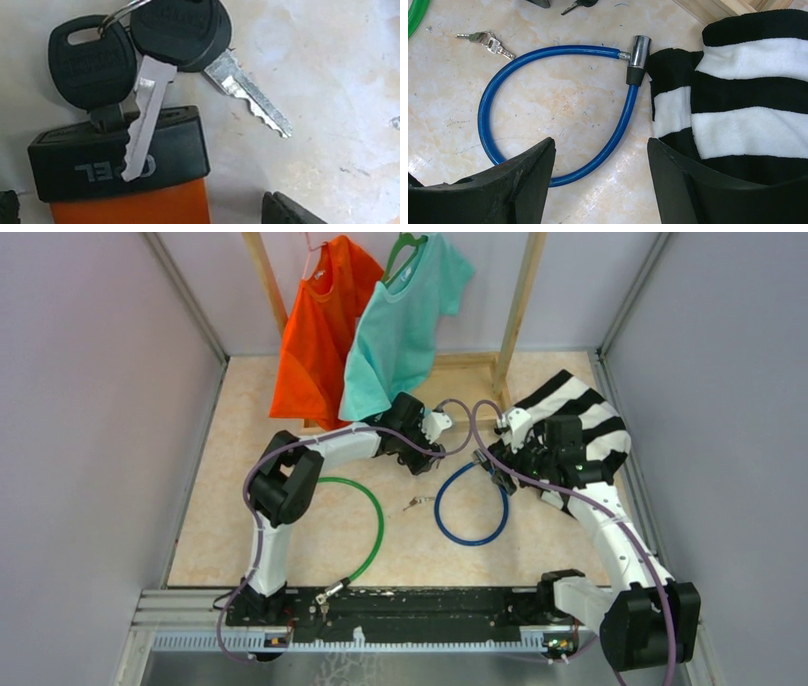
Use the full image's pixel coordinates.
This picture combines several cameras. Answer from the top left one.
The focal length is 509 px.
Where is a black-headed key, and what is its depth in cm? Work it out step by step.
Position in the image: (90, 69)
Edge pixels: (92, 15), (92, 121)
Apparent size = 121 - 15 = 106 px
Actual size ~ 2.7 cm
Depth = focal length * actual size / apparent size = 509 * 2.7 / 106 = 13.0 cm
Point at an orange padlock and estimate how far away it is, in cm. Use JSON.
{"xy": [132, 222], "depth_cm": 13.3}
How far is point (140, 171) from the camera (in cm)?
12.3
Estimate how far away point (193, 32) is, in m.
0.128
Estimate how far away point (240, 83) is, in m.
0.143
